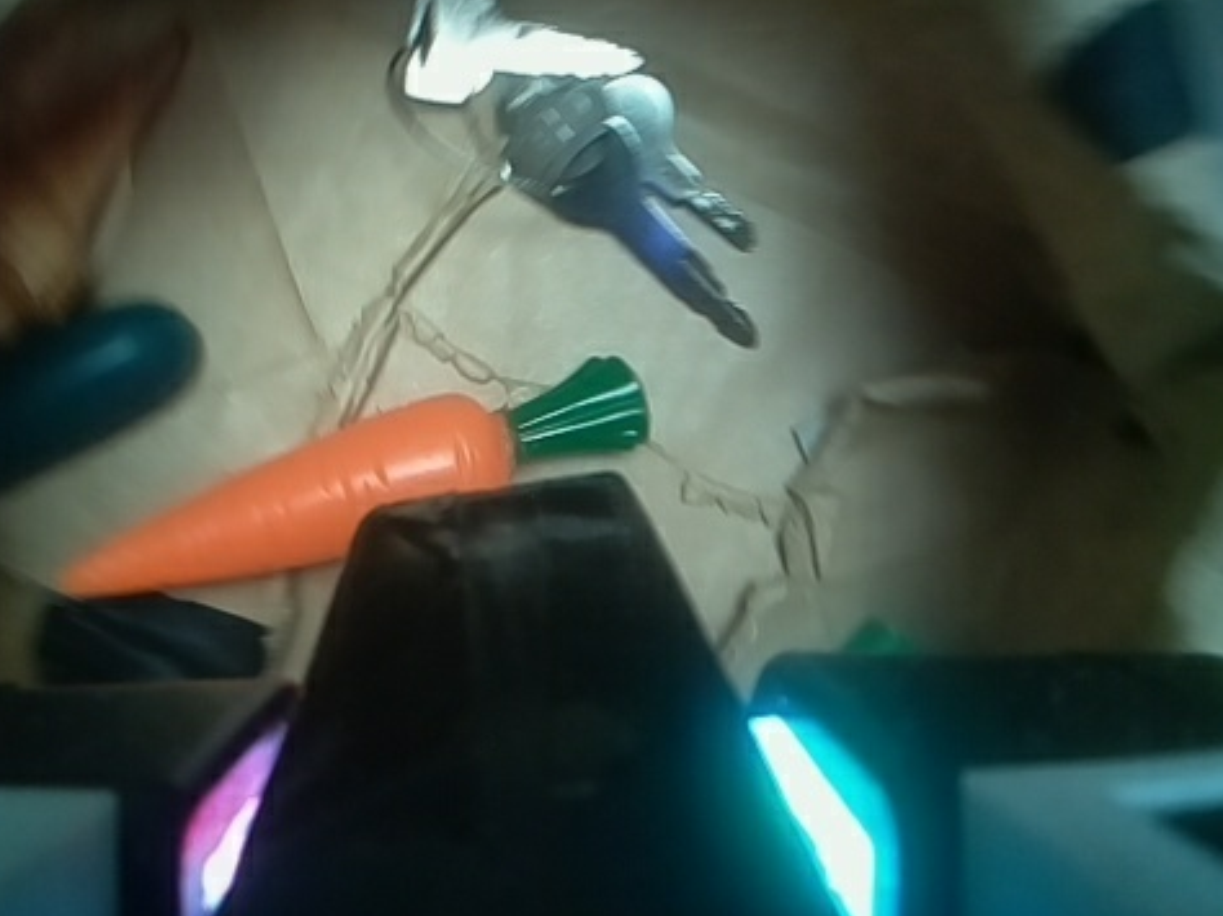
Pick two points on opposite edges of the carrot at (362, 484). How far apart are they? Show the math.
Physical span ~ 13.7 cm
Edge pixels: (76, 593), (638, 380)
Span in the image = sqrt((638 - 76)**2 + (593 - 380)**2) = 601 px
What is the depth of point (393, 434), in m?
0.18
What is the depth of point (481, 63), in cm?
19.4
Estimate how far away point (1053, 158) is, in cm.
13.2
